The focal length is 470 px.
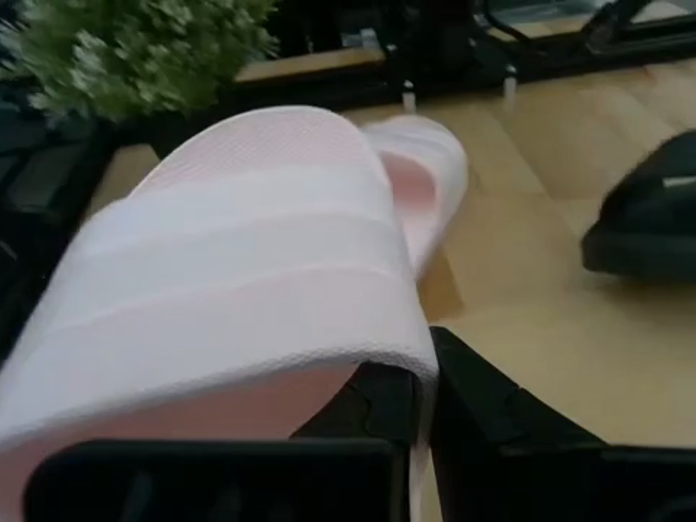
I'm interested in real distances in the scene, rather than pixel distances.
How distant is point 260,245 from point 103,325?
0.03 m

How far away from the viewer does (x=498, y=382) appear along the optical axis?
75mm

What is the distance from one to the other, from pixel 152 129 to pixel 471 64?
324 millimetres

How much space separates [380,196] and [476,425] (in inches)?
3.00

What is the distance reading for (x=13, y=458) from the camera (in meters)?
0.09

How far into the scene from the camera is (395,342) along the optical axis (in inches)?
3.35

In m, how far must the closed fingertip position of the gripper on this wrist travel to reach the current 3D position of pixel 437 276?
0.21

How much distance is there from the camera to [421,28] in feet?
1.57

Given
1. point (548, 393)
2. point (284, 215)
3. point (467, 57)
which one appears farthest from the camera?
point (467, 57)

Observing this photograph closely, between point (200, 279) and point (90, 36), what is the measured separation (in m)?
0.27

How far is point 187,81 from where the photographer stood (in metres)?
0.32

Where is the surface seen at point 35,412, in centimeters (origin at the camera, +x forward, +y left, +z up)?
(8.4, 5.4, -2.6)

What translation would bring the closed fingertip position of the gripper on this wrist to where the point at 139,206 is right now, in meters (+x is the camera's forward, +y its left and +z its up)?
(0.015, 0.070, 0.034)

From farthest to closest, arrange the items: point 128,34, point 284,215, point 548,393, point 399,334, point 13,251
1. point 13,251
2. point 128,34
3. point 548,393
4. point 284,215
5. point 399,334

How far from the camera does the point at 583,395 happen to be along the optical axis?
19.1cm

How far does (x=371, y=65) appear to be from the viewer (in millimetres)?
543

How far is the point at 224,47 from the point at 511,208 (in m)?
0.24

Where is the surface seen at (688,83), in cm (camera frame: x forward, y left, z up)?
(46.6, -35.3, 18.5)

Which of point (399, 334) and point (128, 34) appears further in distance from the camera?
point (128, 34)

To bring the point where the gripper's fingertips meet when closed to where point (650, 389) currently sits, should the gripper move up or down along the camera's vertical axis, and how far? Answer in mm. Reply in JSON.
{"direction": "down", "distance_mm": 34}

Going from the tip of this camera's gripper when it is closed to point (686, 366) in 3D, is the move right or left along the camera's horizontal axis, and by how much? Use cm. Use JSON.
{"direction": "right", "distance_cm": 13.1}

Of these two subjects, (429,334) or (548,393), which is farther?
(548,393)

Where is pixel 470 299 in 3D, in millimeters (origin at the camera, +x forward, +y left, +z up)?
(296, -79, -25)

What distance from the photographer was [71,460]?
0.04 meters

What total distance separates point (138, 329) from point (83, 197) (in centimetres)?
39.6

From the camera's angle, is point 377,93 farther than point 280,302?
Yes

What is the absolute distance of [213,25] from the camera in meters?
0.31
